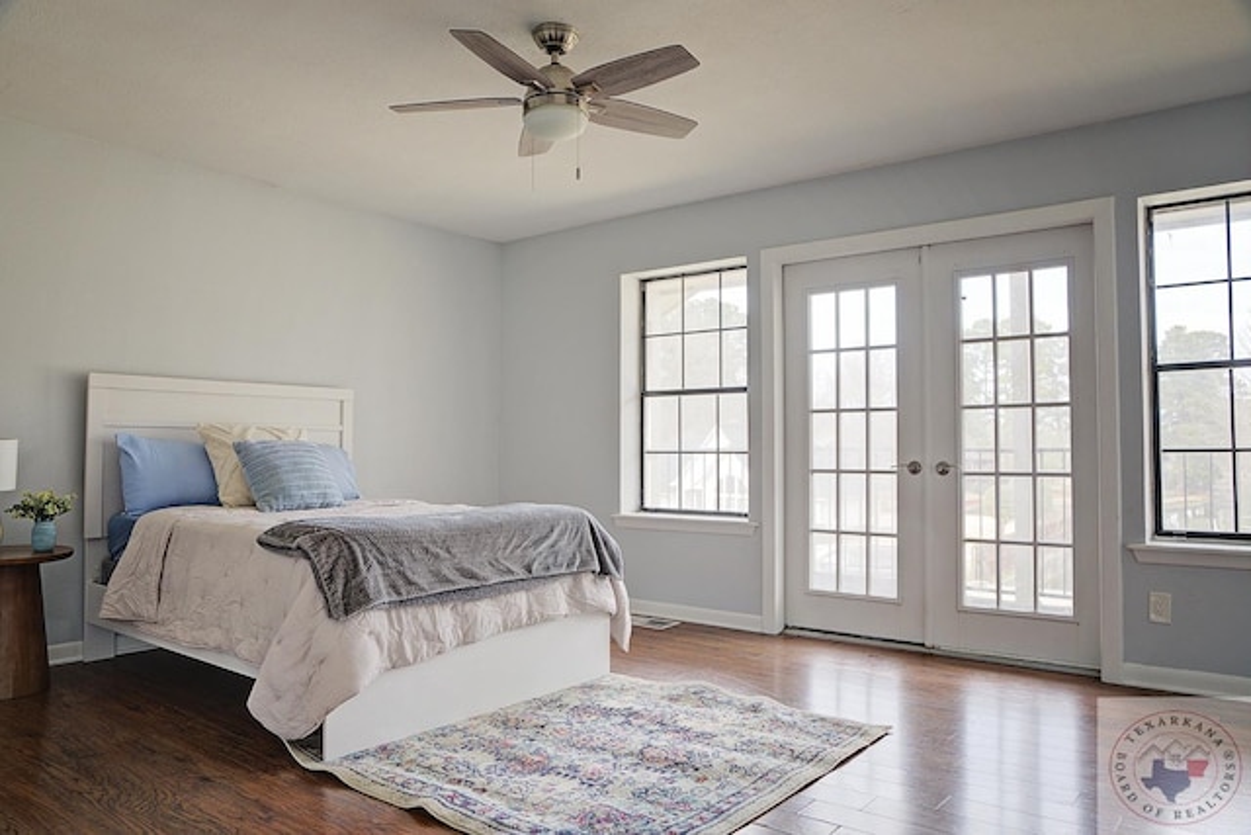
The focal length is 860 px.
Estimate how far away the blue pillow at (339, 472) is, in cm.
450.0
